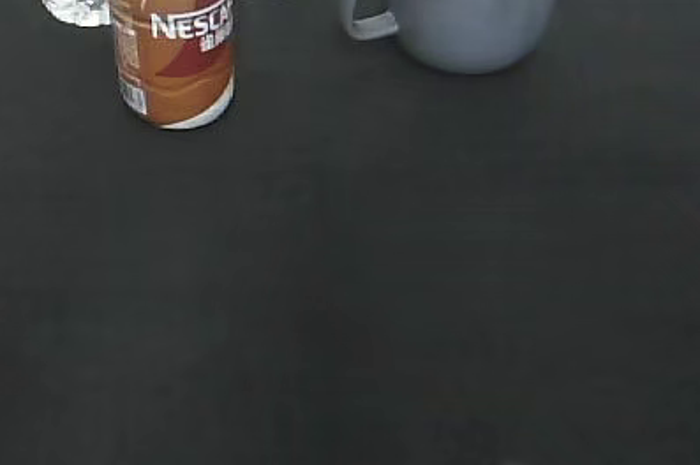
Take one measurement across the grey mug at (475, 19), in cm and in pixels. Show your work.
Real size ~ 9.8 cm
Edges: (341, 19), (549, 19)
Apparent size = 549 - 341 = 208 px
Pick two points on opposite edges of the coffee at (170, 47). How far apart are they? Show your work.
Real size ~ 4.7 cm
Edges: (115, 47), (231, 47)
Apparent size = 231 - 115 = 116 px
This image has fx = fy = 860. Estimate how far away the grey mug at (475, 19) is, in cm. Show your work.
Depth = focal length * real size / apparent size = 860 * 9.8 / 208 = 40.5 cm
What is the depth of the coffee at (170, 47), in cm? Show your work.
Depth = focal length * real size / apparent size = 860 * 4.7 / 116 = 34.8 cm
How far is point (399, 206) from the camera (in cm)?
35.7
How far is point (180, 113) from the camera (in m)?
0.373
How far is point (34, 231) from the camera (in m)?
0.343
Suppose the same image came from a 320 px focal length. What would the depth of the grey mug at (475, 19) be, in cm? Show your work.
Depth = focal length * real size / apparent size = 320 * 9.8 / 208 = 15.1 cm
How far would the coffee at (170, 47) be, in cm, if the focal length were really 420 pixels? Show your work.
Depth = focal length * real size / apparent size = 420 * 4.7 / 116 = 17.0 cm
